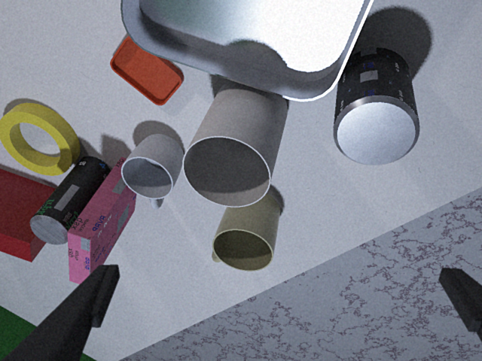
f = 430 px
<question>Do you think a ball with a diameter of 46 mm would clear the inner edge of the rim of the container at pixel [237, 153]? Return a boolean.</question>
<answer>True</answer>
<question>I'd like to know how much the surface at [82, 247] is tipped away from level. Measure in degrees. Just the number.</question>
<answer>0</answer>
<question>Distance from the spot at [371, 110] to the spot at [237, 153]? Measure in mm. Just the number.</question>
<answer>197</answer>
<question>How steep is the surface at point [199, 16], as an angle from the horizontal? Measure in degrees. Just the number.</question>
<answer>0</answer>
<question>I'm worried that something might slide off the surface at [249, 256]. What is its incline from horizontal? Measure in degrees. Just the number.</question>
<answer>88</answer>
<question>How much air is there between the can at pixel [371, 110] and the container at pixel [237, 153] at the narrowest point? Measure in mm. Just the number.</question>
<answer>63</answer>
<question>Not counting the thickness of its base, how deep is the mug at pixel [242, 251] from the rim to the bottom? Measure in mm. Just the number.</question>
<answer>79</answer>
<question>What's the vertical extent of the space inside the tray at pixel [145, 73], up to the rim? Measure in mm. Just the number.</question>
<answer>8</answer>
